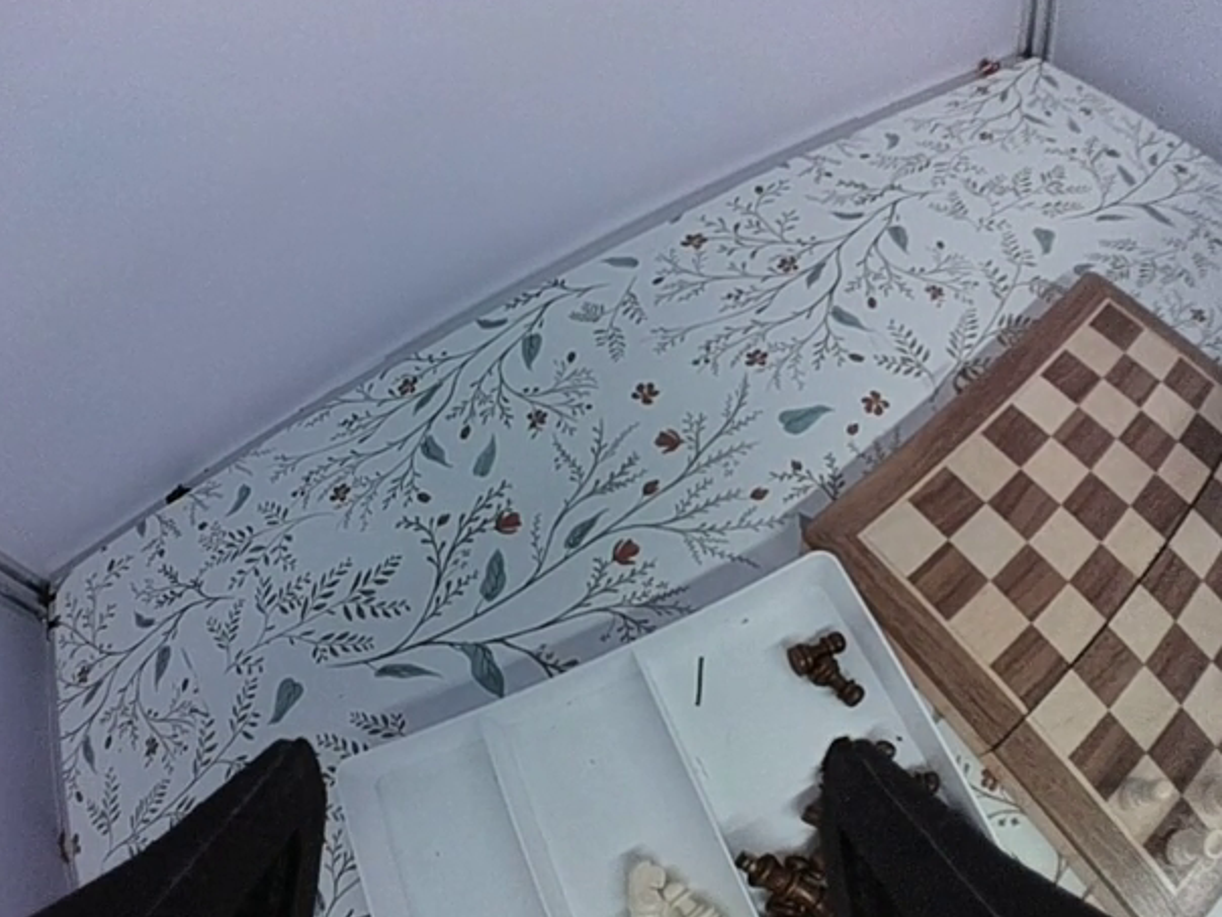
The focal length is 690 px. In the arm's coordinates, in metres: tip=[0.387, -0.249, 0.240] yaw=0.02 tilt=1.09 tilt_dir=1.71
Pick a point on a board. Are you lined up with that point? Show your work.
Board: pixel (1034, 545)
Where the gripper would land if lowered vertically: (691, 838)
Error right in the image ≈ 0.184 m
Error up in the image ≈ 0.108 m
Image right, in the arm's axes = (cos(yaw), sin(yaw)) = (cos(0.02), sin(0.02)) = (1.000, 0.020)
Image up, in the arm's axes = (-sin(yaw), cos(yaw)) = (-0.020, 1.000)
Move = error right × image right + error up × image up = 0.184 × (1.000, 0.020) + 0.108 × (-0.020, 1.000) = (0.182, 0.112) m
New position = tip + move = (0.387, -0.249) + (0.182, 0.112) = (0.569, -0.137) m
Length of the move = √(0.182² + 0.112²) = 0.214 m
Lined up (within 0.02 m)? 0.214 ≥ 0.02, so no
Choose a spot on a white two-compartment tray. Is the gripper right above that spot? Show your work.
White two-compartment tray: pixel (508, 816)
Where the gripper would land if lowered vertically: (691, 838)
Error right in the image ≈ -0.088 m
Error up in the image ≈ 0.014 m
Image right, in the arm's axes = (cos(yaw), sin(yaw)) = (cos(0.02), sin(0.02)) = (1.000, 0.020)
Image up, in the arm's axes = (-sin(yaw), cos(yaw)) = (-0.020, 1.000)
Move = error right × image right + error up × image up = -0.088 × (1.000, 0.020) + 0.014 × (-0.020, 1.000) = (-0.088, 0.012) m
New position = tip + move = (0.387, -0.249) + (-0.088, 0.012) = (0.299, -0.237) m
Length of the move = √((-0.088)² + 0.012²) = 0.089 m
Lined up (within 0.02 m)? 0.089 ≥ 0.02, so no
